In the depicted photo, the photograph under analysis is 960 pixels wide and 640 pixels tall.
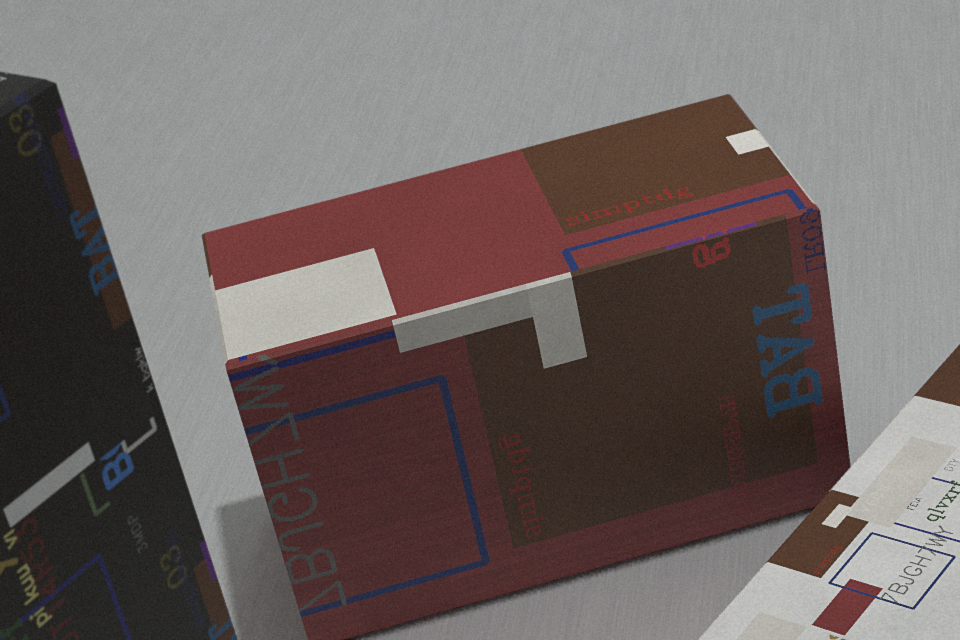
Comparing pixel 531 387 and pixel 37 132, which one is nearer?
pixel 37 132

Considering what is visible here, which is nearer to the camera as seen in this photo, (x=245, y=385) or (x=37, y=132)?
(x=37, y=132)

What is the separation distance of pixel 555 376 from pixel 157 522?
0.18 m

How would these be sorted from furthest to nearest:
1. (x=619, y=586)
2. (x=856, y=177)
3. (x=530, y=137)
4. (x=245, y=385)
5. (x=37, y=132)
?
(x=530, y=137), (x=856, y=177), (x=619, y=586), (x=245, y=385), (x=37, y=132)

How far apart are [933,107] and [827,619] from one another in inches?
10.11

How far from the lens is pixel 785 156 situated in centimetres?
60.4

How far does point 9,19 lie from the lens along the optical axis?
0.82 m

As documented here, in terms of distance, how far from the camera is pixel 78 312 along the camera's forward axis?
0.24 m

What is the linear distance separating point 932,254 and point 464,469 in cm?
16.8

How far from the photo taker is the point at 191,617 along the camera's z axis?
0.877 ft

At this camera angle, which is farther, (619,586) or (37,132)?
(619,586)

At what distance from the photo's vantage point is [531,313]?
423 mm

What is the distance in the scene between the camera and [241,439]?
1.742ft

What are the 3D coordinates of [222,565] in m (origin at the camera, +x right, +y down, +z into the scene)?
(-0.061, 0.058, 0.486)

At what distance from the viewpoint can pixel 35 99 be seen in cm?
23.1

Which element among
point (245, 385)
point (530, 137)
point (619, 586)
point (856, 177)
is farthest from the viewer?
point (530, 137)

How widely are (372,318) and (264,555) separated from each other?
91 mm

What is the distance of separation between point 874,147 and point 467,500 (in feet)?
0.70

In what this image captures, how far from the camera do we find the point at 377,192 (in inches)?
18.39

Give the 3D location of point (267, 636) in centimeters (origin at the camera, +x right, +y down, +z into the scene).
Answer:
(-4.7, 7.0, 46.1)

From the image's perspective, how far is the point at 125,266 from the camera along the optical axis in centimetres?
62.4

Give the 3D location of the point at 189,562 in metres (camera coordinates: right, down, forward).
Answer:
(-0.037, 0.031, 0.265)
